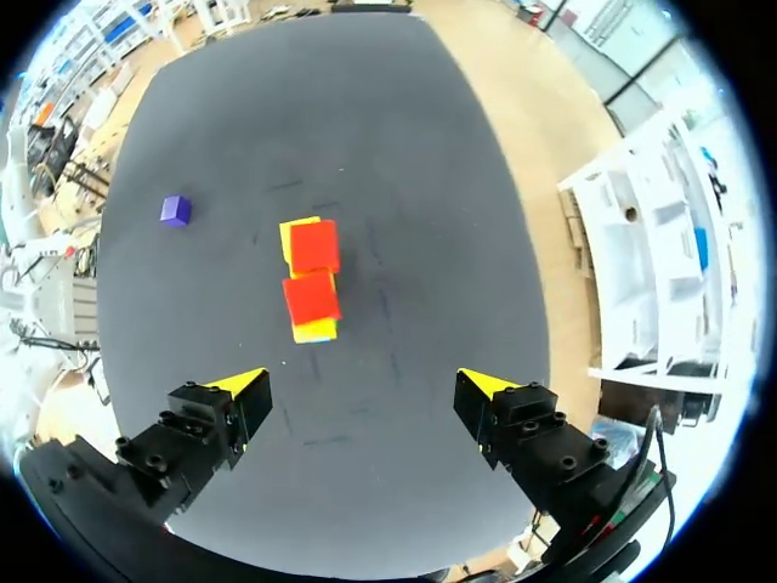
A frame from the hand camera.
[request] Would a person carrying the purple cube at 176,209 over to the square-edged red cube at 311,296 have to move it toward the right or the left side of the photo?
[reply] Right.
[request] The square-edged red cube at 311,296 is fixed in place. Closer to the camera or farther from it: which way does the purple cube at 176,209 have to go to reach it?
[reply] Closer.
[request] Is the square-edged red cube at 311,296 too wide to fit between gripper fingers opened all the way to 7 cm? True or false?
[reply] False.
